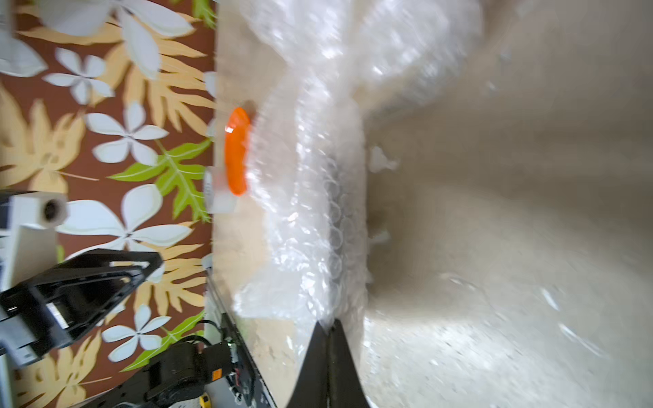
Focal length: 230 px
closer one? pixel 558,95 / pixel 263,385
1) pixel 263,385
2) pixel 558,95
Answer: 2
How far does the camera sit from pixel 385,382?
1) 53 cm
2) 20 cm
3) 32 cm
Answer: 2
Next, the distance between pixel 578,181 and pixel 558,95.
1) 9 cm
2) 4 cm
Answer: 2
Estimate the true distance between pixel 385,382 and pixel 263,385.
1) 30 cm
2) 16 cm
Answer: 1
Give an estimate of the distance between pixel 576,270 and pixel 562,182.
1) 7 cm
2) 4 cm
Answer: 2
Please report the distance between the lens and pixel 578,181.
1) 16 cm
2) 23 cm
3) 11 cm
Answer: 3
